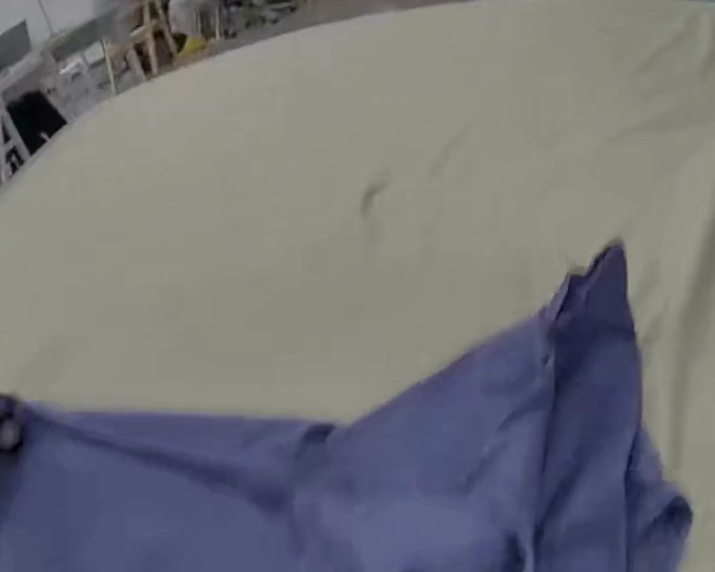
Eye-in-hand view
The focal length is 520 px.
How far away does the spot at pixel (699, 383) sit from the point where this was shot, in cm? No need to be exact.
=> 25 cm
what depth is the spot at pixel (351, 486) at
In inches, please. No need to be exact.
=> 11 in
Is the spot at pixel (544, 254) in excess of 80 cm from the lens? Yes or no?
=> no
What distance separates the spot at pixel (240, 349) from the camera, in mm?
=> 396 mm
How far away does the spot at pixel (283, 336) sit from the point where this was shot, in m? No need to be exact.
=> 0.39 m
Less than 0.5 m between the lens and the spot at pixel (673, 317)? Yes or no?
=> yes
